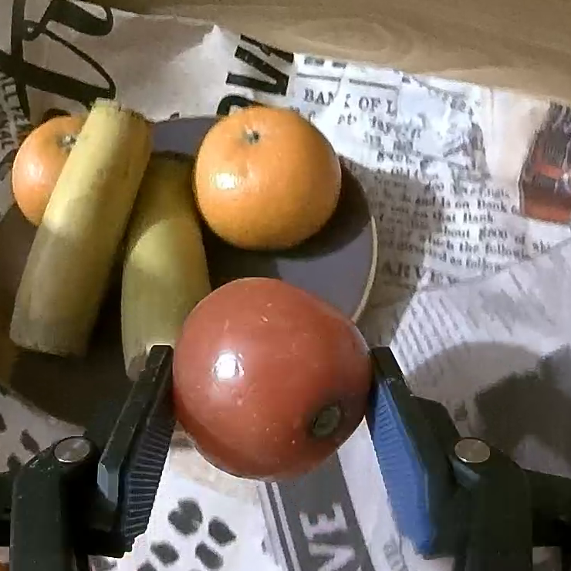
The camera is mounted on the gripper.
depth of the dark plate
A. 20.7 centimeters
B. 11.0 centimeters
A. 20.7 centimeters
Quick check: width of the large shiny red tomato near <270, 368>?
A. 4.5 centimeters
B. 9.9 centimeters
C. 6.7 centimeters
A. 4.5 centimeters
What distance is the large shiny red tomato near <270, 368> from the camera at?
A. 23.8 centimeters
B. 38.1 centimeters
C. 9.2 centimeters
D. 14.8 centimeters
C. 9.2 centimeters
